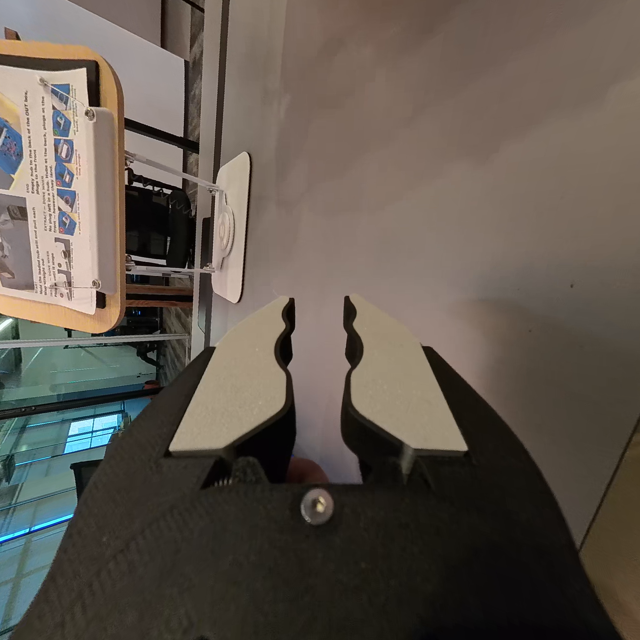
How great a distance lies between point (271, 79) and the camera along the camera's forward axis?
331mm

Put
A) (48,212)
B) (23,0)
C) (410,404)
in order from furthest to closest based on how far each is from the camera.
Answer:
(23,0), (48,212), (410,404)

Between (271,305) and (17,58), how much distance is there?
49.2 cm

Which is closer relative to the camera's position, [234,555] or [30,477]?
[234,555]

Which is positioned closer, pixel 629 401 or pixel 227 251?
pixel 629 401

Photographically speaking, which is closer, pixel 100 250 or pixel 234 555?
pixel 234 555

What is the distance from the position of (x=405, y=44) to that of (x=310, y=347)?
24.0 cm

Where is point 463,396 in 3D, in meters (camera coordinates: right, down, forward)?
(0.040, 0.021, 0.075)

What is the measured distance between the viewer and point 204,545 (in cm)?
4.4

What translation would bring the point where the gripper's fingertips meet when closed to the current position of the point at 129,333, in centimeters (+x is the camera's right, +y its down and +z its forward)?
(-340.2, 25.1, 465.1)

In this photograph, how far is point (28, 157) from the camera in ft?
1.106

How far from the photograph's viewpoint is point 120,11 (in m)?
3.646

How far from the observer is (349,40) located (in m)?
0.218

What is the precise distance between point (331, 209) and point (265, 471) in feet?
0.754

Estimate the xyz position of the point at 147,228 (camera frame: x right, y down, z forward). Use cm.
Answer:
(-122.8, -65.0, 191.5)

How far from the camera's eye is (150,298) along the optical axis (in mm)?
1892

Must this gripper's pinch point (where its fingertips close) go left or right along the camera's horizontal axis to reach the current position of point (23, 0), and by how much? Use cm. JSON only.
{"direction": "left", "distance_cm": 315.3}

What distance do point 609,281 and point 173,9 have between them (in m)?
6.340

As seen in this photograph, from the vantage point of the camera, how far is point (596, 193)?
107mm

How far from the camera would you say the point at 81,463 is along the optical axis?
3.153 ft

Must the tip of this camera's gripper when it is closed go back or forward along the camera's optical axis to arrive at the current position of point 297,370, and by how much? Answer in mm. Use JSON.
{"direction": "forward", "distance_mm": 150}

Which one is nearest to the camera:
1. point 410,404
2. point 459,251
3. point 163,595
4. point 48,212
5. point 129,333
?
point 163,595

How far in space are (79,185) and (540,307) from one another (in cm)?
47.7

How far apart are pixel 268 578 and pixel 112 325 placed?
1.427 feet

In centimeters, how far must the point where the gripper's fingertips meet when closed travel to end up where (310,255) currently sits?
13.9

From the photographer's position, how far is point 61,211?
1.131 feet

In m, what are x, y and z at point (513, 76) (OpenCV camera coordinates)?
(0.093, -0.117, 0.129)
